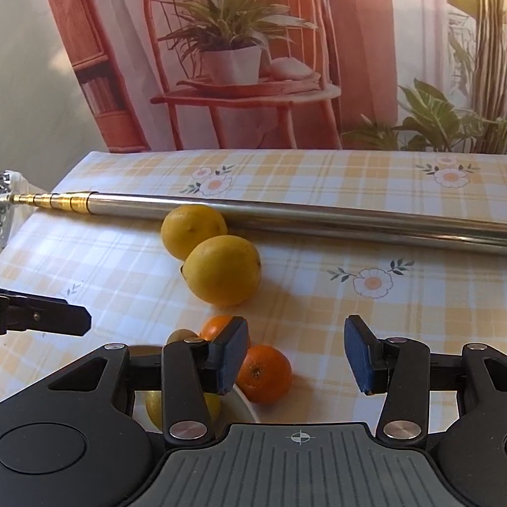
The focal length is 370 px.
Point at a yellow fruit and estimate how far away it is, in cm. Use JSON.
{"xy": [222, 272], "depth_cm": 26.0}
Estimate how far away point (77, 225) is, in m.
0.42
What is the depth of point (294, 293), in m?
0.29
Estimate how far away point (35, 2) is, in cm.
75.5
